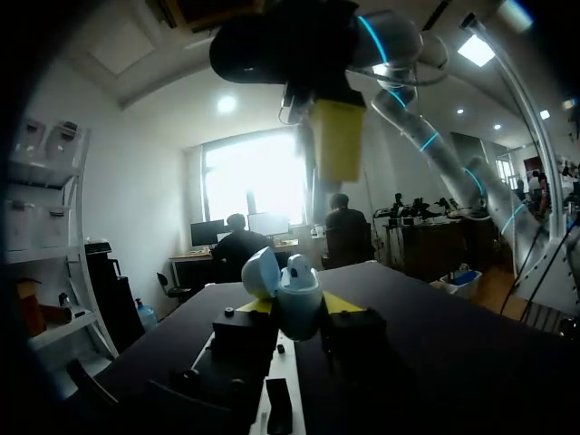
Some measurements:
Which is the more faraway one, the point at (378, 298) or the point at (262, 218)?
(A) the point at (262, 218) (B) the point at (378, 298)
A
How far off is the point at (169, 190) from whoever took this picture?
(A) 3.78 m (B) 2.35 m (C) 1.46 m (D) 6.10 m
B
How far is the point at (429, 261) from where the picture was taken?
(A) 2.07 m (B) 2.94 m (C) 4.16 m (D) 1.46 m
D
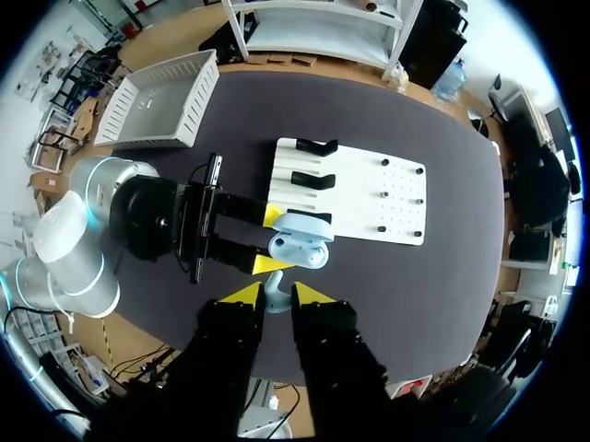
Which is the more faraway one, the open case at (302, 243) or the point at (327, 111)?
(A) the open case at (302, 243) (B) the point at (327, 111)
B
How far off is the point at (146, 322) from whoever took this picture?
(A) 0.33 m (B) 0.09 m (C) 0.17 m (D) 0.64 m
A
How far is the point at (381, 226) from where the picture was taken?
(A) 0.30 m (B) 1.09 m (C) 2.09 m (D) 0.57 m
A
